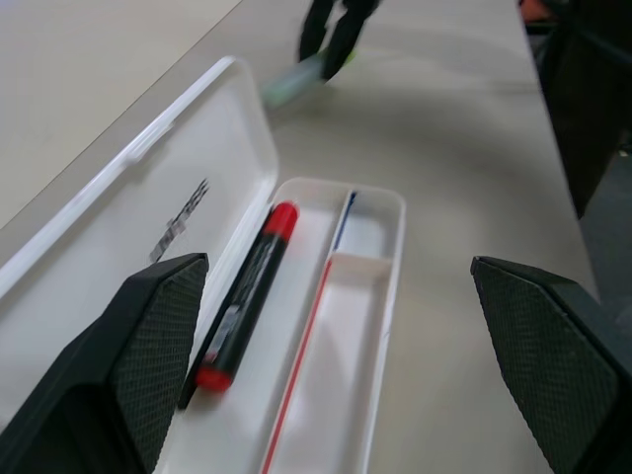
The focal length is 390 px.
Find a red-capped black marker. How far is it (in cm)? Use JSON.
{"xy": [242, 305], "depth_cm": 19.6}
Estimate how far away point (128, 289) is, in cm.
7.3
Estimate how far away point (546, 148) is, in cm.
29.8
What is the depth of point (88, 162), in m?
0.324
